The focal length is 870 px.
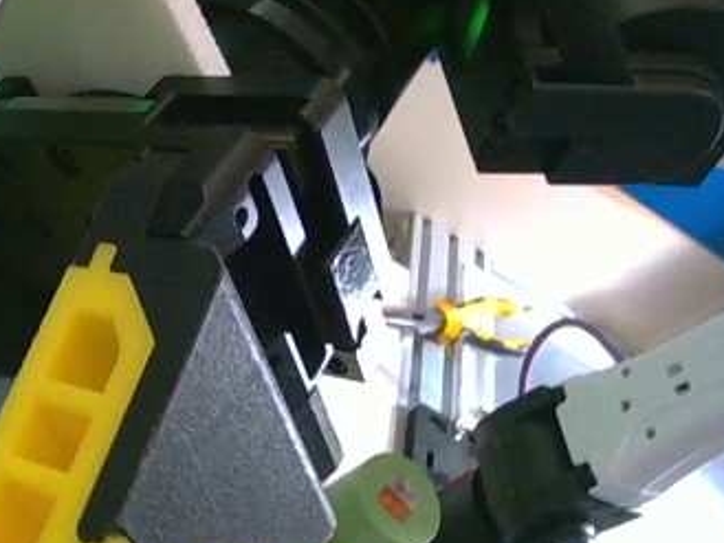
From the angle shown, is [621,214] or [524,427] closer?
[524,427]

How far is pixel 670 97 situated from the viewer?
200 millimetres

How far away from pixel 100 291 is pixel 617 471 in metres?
0.391

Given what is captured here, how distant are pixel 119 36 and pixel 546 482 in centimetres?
38.9

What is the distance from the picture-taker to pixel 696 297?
825mm

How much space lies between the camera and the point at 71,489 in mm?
101

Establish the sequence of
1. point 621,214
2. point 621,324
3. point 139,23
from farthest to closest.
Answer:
point 621,324
point 621,214
point 139,23

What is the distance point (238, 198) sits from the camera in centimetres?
11.9

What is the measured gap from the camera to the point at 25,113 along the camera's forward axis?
142 millimetres

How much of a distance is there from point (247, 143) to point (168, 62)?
0.031 metres

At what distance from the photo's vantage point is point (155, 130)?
0.424 feet

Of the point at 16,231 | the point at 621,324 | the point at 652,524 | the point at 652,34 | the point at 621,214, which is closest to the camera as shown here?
the point at 16,231

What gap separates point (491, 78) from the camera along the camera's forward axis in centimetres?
20.9

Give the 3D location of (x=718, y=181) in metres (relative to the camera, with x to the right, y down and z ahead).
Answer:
(0.279, -0.071, 0.725)

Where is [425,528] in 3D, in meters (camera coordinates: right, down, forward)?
(0.030, 0.127, 0.431)

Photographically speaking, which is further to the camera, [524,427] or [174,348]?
[524,427]

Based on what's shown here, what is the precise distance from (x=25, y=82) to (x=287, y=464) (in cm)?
8.4

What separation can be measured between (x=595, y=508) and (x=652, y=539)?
0.936 ft

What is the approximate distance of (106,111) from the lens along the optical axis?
0.136 metres

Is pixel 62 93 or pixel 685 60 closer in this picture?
pixel 62 93

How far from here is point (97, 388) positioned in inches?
4.48

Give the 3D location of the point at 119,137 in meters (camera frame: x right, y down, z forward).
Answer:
(-0.037, -0.021, 0.130)
